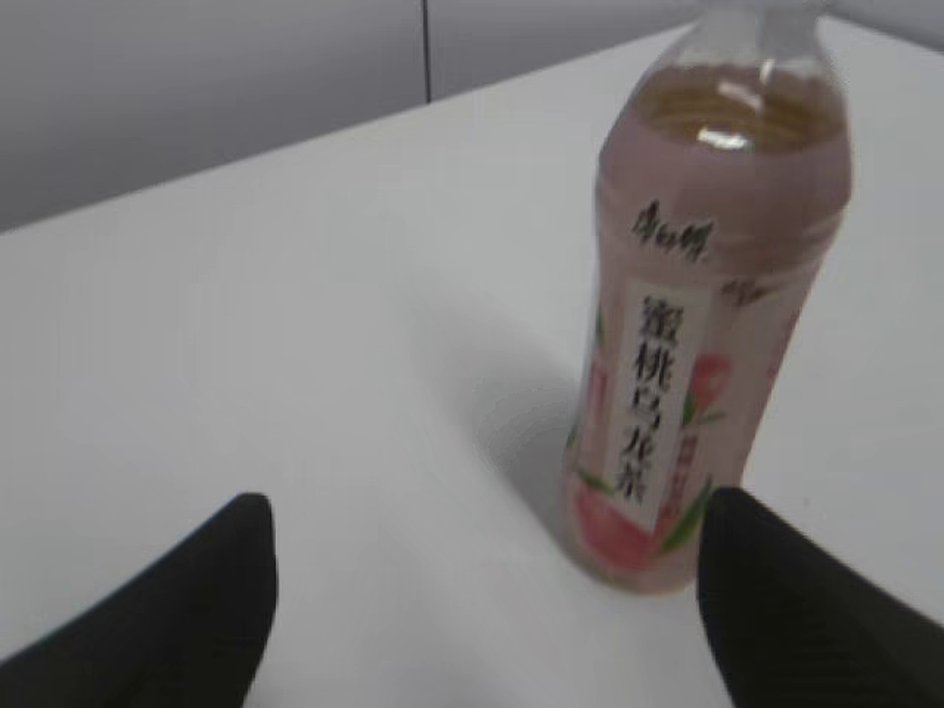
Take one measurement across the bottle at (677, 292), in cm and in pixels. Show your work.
Real size ≈ 5.3 cm
Opposite edges: (598, 284), (803, 306)
Size in pixels = √((803 − 598)² + (306 − 284)²) = 206 px
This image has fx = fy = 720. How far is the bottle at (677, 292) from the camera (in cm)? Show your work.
Depth = focal length × real size / size in pixels = 720 × 5.3 / 206 = 18.5 cm
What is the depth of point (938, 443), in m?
0.31
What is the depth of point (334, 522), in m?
0.28
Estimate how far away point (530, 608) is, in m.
0.25
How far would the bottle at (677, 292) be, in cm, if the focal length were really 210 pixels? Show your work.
Depth = focal length × real size / size in pixels = 210 × 5.3 / 206 = 5.4 cm
